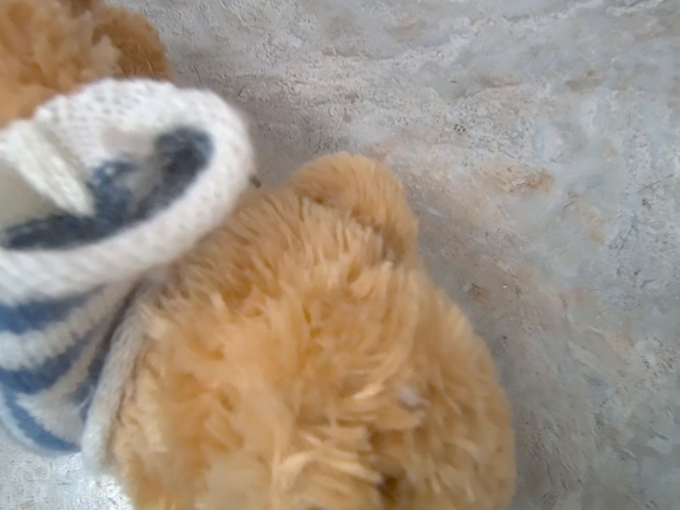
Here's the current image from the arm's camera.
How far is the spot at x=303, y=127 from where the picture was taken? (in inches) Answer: It's roughly 10.0 inches from the lens.
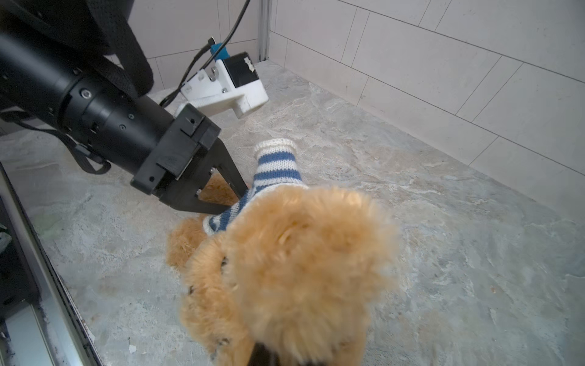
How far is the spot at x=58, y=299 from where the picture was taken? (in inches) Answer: It's roughly 9.3 inches from the lens.
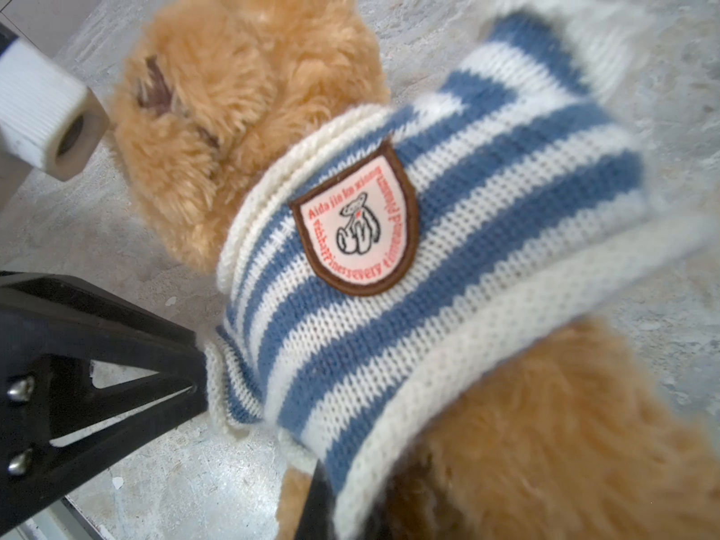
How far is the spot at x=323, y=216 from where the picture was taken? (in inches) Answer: It's roughly 3.2 inches from the lens.
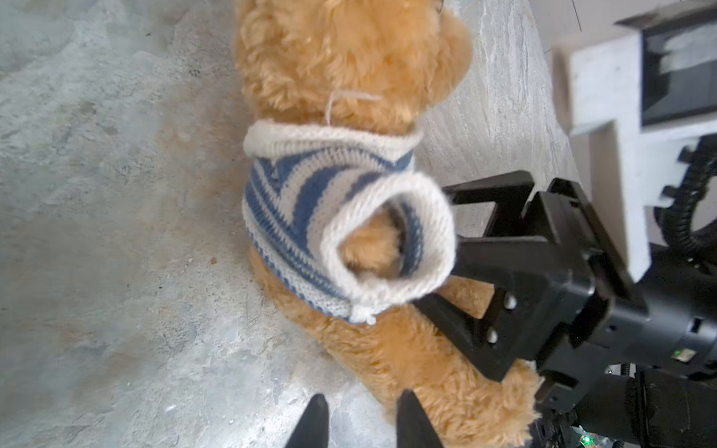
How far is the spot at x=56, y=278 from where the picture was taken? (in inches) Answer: It's roughly 5.9 inches from the lens.
